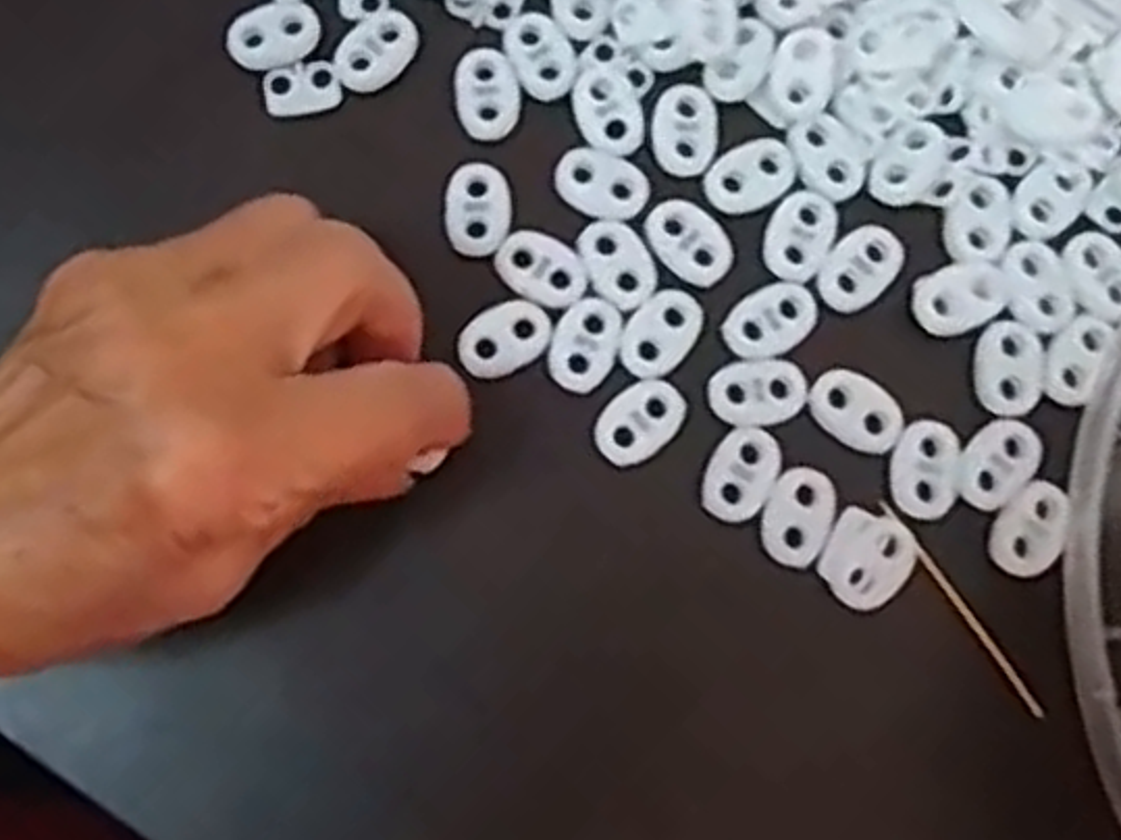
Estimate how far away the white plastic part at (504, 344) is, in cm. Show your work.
Opposite edges: (460, 364), (549, 314)
Real size ≈ 2.4 cm
Size in the image = √((549 − 460)² + (364 − 314)²) = 102 px
Focal length ≈ 1340 px
Depth = focal length × real size ÷ size in the image = 1340 × 2.4 ÷ 102 = 31.5 cm
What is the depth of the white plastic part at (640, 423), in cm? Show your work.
Opposite edges: (602, 456), (676, 388)
Real size ≈ 2.3 cm
Size in the image = √((676 − 602)² + (456 − 388)²) = 100 px
Depth = focal length × real size ÷ size in the image = 1340 × 2.3 ÷ 100 = 30.8 cm
